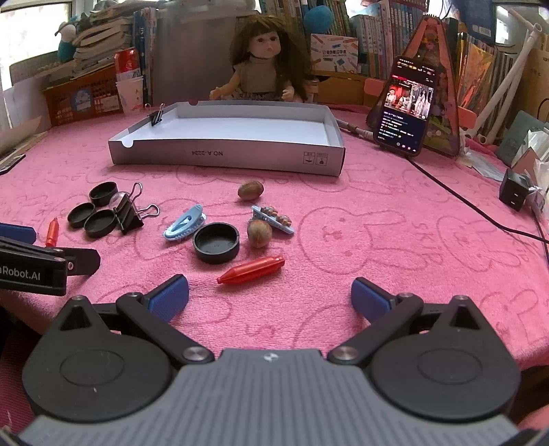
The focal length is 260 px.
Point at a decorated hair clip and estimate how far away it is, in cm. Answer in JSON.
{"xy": [273, 218], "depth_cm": 19.8}
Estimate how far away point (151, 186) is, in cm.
25.1
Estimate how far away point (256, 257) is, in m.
0.178
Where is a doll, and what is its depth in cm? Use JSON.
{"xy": [262, 62], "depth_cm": 46.9}
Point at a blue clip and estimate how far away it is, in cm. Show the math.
Pixel: (185, 222)
Opposite edges: (168, 241), (202, 210)
Apparent size = √((202 − 168)² + (241 − 210)²) = 46 px
True size ≈ 3.5 cm
Depth = focal length × true size ÷ apparent size = 260 × 3.5 ÷ 46 = 19.8 cm
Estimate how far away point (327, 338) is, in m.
0.129
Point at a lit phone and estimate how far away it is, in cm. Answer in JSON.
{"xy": [406, 103], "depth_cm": 32.7}
